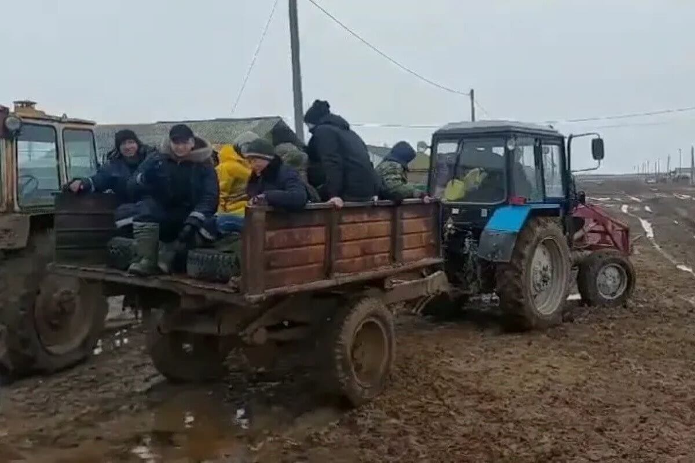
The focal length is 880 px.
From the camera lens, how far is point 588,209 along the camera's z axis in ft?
34.4

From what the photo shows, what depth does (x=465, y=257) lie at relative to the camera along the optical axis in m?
9.23

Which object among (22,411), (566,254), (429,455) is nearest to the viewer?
(429,455)

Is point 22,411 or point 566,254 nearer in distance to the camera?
point 22,411

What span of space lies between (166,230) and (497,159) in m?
4.24

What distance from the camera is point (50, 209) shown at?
7.61 metres

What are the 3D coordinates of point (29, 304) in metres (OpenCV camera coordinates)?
(-2.58, 0.60, 7.13)

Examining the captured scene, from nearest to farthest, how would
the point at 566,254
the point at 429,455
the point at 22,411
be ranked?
the point at 429,455, the point at 22,411, the point at 566,254

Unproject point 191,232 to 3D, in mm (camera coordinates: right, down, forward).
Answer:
(-1076, 10, 6066)

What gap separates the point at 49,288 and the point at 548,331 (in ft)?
16.1

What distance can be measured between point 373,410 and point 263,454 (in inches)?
45.1

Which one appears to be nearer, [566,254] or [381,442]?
[381,442]

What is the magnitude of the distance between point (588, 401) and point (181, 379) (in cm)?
320

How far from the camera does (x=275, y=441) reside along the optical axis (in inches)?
224

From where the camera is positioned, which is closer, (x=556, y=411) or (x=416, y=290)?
(x=556, y=411)

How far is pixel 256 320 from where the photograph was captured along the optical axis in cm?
592

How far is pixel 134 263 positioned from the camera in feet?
19.6

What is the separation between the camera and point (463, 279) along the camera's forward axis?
30.5 ft

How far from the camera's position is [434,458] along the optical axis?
5332 mm

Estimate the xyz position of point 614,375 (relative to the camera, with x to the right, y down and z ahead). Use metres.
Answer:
(2.17, 1.17, 7.12)

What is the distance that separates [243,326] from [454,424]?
5.19 ft

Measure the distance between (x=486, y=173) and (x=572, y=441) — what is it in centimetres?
432

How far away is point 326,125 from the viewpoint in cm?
676
